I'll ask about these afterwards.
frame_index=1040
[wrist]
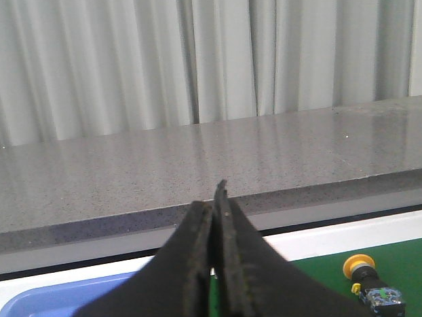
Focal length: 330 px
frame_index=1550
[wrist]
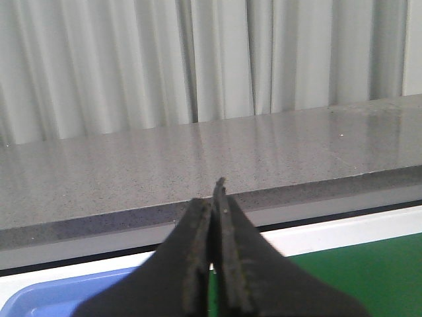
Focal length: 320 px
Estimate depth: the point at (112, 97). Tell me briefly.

1151 millimeters from the camera.

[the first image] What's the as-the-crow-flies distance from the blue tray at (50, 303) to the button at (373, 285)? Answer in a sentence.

They're about 459 millimeters apart.

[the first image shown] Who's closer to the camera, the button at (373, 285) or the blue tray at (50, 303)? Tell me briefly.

Looks like the button.

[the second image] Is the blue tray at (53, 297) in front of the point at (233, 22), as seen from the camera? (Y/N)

Y

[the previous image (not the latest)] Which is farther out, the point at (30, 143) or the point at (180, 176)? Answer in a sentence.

The point at (30, 143) is the more distant one.

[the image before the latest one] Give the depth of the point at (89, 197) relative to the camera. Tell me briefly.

Close to 687 millimeters.

